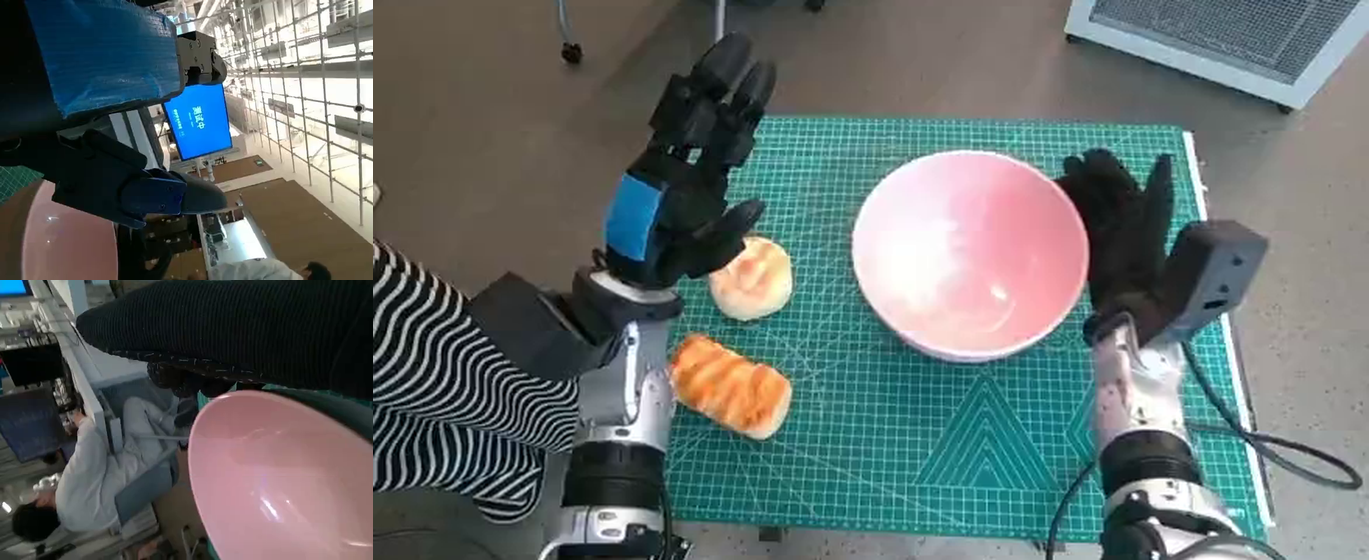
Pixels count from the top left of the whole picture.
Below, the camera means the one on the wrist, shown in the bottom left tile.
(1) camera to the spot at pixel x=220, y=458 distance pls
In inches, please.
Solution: 6.0 inches, roughly.
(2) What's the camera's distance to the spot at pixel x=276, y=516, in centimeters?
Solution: Looks like 15.3 centimeters.
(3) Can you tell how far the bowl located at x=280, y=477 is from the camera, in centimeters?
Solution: 14.9 centimeters or so.
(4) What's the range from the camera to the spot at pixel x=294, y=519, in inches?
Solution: Somewhere near 5.8 inches.
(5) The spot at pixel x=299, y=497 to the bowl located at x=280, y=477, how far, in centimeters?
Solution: They're about 1.5 centimeters apart.
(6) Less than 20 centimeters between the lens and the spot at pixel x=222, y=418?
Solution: yes
